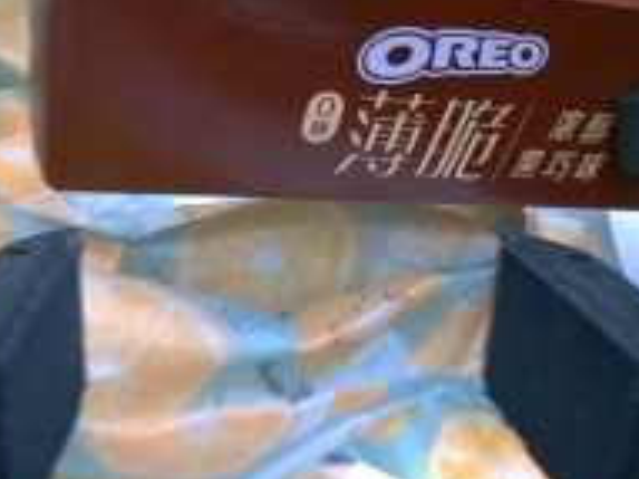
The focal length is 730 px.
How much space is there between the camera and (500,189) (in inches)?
6.91

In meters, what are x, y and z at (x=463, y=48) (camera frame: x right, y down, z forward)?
(0.028, -0.038, 0.151)

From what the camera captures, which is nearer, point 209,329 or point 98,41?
point 98,41

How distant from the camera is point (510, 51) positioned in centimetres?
15.5

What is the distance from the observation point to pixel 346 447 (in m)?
0.19

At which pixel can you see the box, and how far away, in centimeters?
(403, 68), 15.0 centimeters

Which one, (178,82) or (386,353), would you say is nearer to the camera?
(178,82)

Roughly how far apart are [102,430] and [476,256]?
4.50 inches

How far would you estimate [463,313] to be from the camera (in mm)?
211

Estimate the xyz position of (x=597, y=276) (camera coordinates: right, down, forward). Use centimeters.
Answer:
(3.5, 0.5, 9.7)

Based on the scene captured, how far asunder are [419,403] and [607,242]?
4.45 inches

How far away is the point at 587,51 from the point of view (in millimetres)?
160

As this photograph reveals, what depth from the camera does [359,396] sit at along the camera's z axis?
0.614 ft

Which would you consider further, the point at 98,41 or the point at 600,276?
the point at 98,41

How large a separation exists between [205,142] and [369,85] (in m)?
0.04

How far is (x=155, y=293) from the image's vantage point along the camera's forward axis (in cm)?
16.4

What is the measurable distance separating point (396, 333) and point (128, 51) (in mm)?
105

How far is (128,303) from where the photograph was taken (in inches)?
6.29
